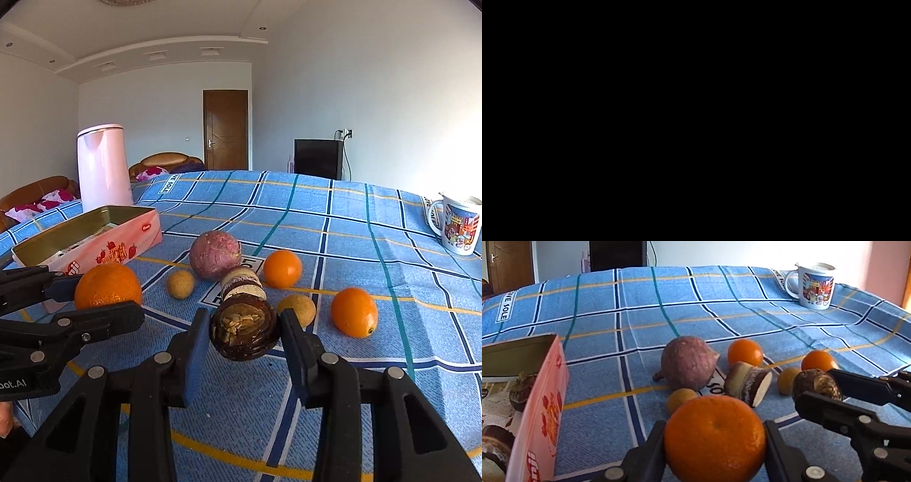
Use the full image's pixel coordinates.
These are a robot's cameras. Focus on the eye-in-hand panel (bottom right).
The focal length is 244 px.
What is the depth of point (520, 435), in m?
0.094
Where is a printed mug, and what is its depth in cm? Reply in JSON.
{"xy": [815, 285], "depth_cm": 47.2}
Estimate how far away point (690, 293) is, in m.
0.458
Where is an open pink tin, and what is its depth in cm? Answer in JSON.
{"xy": [534, 411], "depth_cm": 11.9}
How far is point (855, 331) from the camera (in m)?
0.399
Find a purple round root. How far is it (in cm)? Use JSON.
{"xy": [687, 361], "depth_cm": 19.2}
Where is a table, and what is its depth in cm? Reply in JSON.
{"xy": [682, 300], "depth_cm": 44.2}
